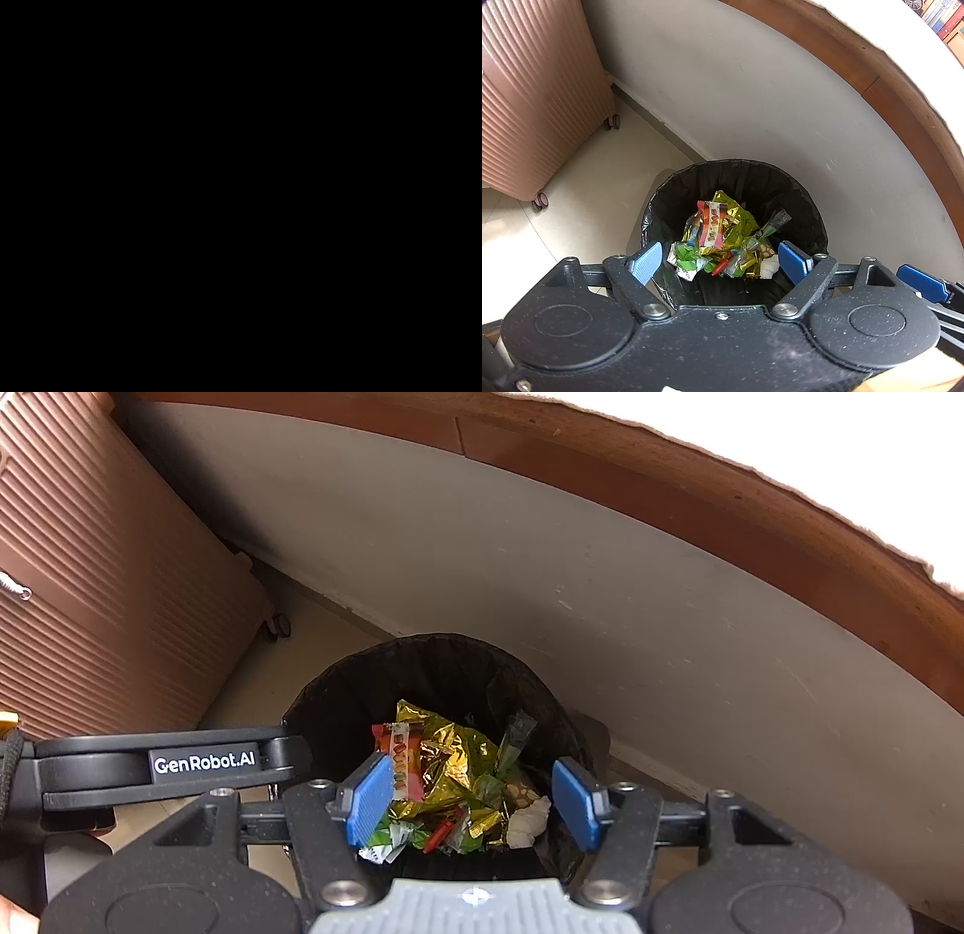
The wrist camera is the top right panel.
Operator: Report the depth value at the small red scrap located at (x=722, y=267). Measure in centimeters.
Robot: roughly 42.9 centimeters
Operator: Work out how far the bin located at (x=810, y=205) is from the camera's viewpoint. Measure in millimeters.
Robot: roughly 348 millimeters
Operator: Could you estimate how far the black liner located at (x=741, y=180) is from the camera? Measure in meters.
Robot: roughly 0.392 meters
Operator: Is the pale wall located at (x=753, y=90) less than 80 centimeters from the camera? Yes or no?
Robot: yes
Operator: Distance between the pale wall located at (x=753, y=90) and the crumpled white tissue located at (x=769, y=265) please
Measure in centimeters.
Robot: roughly 32.5 centimeters
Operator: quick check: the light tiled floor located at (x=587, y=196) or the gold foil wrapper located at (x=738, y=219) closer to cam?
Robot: the gold foil wrapper
